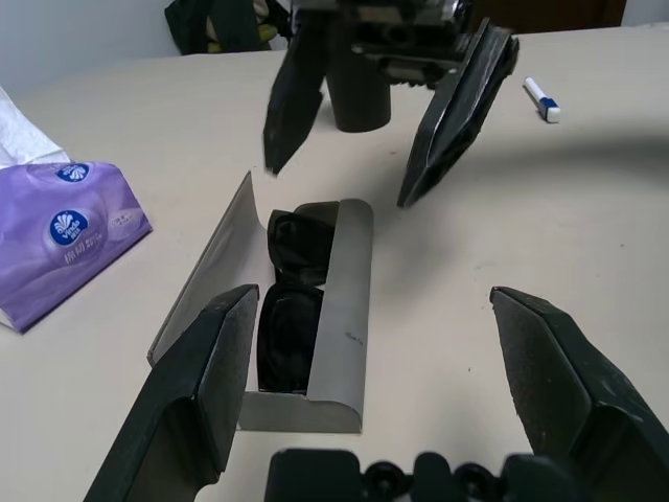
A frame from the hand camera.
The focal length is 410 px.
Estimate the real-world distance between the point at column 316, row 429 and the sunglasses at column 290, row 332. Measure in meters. 0.045 m
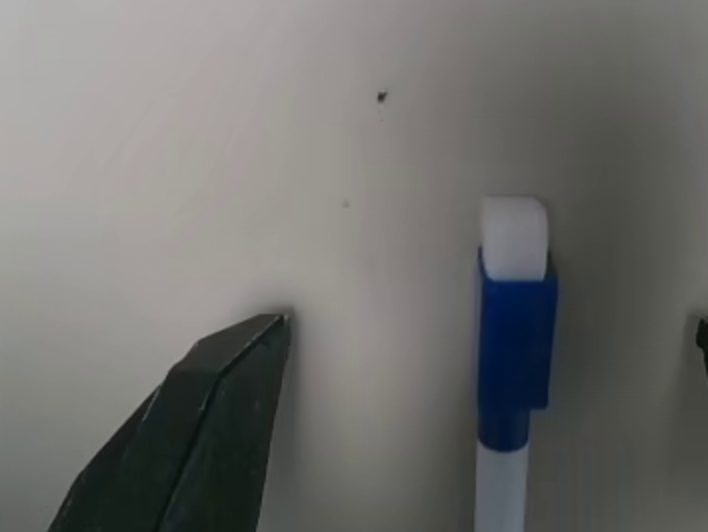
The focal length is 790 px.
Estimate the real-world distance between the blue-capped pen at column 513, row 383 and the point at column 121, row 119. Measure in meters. 0.067 m
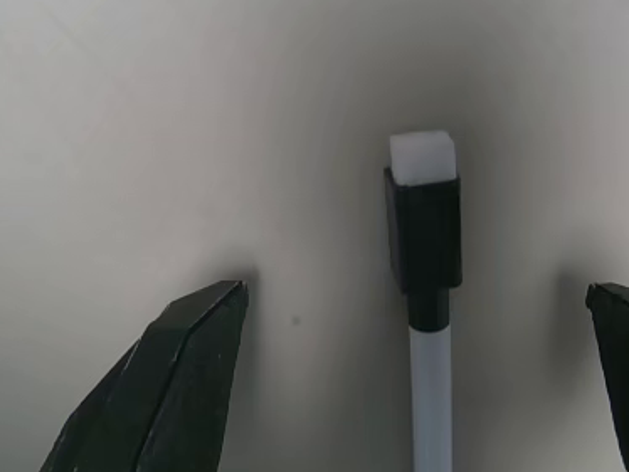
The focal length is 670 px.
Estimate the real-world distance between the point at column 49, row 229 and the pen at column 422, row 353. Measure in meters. 0.075 m
